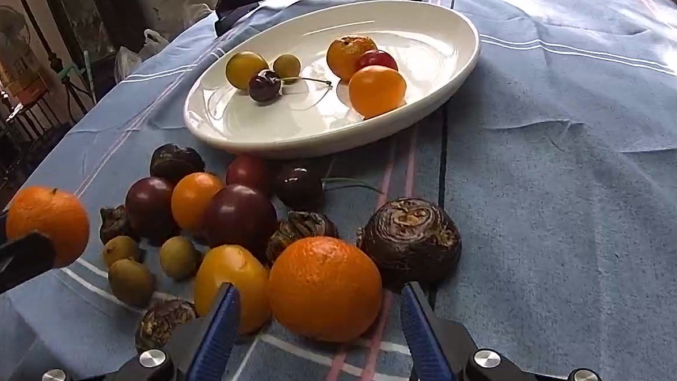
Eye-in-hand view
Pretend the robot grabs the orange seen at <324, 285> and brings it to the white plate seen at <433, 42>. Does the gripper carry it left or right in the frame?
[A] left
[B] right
[B]

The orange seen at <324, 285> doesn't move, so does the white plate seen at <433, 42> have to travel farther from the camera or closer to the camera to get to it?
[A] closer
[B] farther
[A]

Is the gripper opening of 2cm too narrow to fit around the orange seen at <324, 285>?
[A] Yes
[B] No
[A]

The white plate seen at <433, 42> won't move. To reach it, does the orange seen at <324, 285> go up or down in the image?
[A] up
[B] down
[A]

